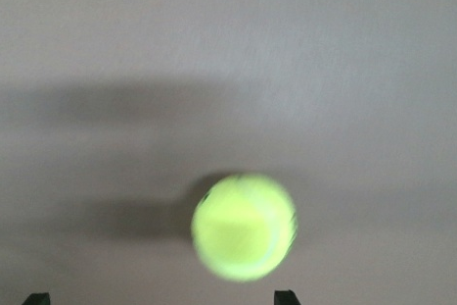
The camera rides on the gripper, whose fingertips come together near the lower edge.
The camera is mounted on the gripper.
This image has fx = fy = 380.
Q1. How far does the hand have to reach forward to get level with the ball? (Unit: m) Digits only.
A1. 0.07

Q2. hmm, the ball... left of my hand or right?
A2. right

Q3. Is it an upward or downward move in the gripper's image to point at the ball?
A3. up

